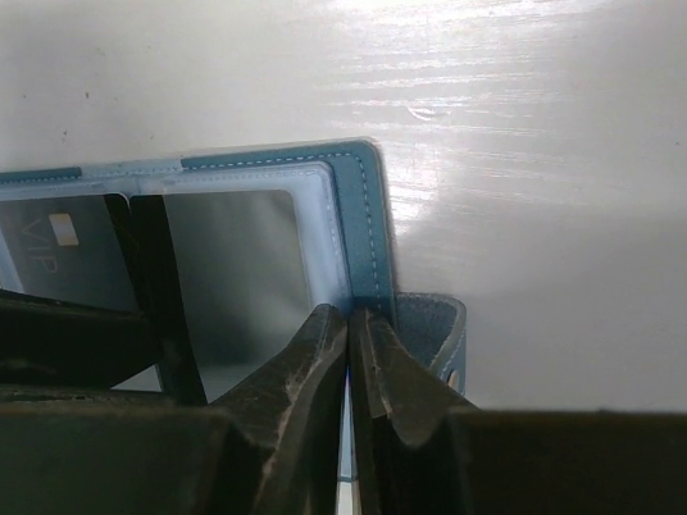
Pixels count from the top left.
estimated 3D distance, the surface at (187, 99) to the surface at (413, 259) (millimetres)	77
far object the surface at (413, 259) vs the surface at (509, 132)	surface at (413, 259)
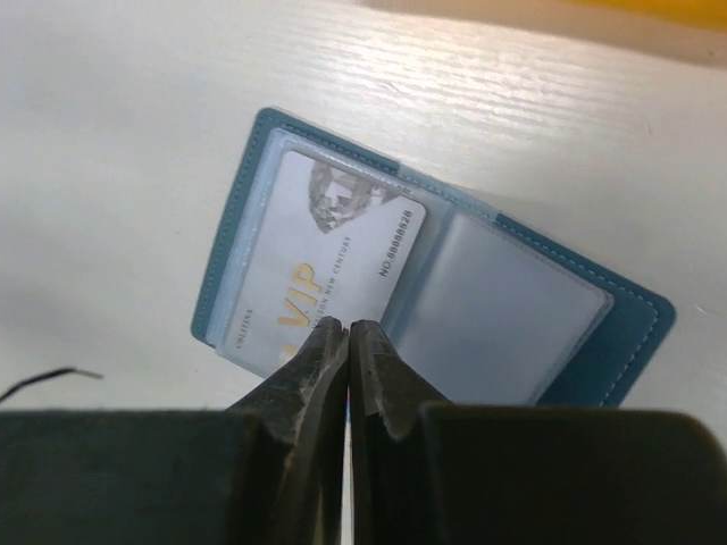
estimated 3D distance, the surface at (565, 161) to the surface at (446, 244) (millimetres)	47
